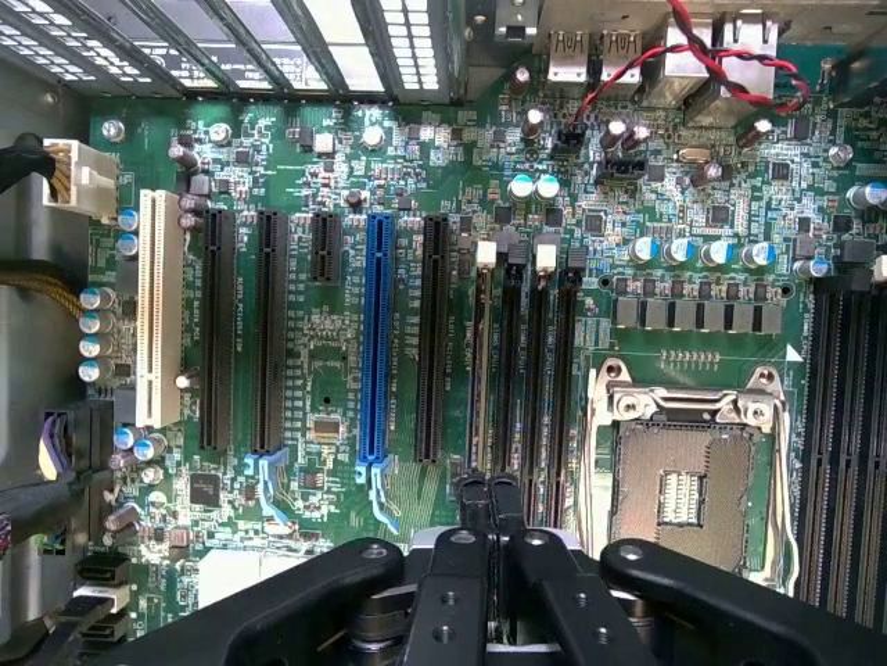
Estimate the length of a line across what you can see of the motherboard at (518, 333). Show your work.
Real size ≈ 26.8 cm
Opposite edges: (103, 362), (812, 313)
Apparent size = sqrt((812 - 103)^2 + (362 - 313)^2) = 711 px
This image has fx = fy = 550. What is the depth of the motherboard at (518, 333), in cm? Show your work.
Depth = focal length * real size / apparent size = 550 * 26.8 / 711 = 20.7 cm
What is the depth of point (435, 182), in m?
0.203
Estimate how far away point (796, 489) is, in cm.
20.1
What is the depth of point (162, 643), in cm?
7.4
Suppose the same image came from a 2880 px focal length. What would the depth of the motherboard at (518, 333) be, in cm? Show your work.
Depth = focal length * real size / apparent size = 2880 * 26.8 / 711 = 108.6 cm
